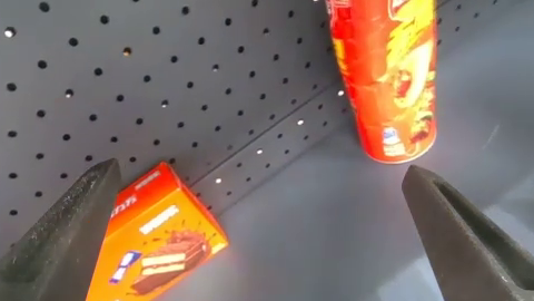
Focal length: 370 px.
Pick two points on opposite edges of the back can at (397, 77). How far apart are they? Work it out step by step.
Physical span ≈ 7.6 cm
Opposite edges: (342, 77), (435, 77)
Span in pixels = 435 - 342 = 93 px
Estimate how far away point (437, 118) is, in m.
0.35
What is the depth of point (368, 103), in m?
0.29
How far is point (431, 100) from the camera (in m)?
0.30
